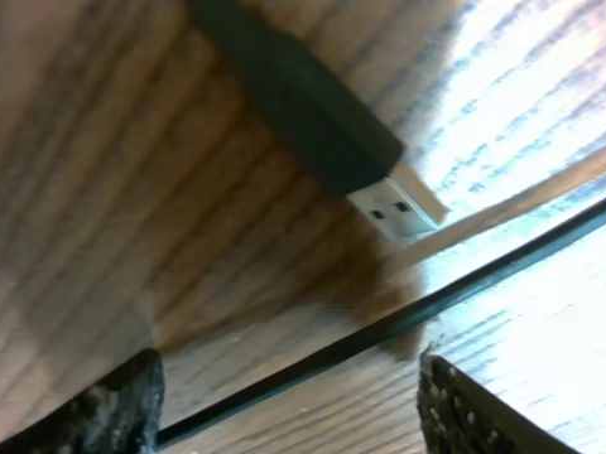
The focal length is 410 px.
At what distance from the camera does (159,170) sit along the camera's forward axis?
76 millimetres

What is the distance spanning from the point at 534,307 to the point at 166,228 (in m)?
0.084

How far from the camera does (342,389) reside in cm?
10.7

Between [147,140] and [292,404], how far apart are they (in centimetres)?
7.7

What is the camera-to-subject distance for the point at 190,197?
0.079 meters

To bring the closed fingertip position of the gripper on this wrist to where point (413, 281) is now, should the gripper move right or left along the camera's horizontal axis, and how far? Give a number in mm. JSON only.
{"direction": "right", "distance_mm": 27}

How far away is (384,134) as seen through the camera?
7.0 centimetres

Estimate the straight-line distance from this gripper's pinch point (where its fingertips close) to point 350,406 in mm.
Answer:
26

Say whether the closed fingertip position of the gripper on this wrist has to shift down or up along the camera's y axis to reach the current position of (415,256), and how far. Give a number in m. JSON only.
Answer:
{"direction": "up", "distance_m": 0.028}

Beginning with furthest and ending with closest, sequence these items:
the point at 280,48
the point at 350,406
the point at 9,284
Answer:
the point at 350,406
the point at 9,284
the point at 280,48

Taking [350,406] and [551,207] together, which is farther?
[350,406]

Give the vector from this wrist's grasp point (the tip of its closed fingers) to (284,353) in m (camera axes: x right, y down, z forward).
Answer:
(-0.002, -0.003, 0.005)

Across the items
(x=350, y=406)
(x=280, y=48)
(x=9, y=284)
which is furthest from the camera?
(x=350, y=406)

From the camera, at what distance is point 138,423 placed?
0.081 m

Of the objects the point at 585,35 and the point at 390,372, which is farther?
the point at 390,372

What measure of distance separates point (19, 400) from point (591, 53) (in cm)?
15.1

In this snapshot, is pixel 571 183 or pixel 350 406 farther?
pixel 350 406

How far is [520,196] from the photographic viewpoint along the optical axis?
8.0 cm

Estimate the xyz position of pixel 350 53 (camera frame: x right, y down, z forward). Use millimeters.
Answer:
(8, -28, 67)

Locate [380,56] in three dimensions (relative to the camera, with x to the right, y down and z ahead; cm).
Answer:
(1.3, -2.8, 6.7)

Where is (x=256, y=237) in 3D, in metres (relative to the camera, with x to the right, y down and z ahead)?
(-0.009, 0.002, 0.083)

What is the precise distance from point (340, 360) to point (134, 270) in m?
0.053

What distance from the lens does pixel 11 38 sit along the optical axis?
64 mm

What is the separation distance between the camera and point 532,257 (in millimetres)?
87

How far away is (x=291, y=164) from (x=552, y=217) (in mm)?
53

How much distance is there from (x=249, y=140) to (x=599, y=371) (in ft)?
0.347

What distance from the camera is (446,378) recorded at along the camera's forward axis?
0.081 meters
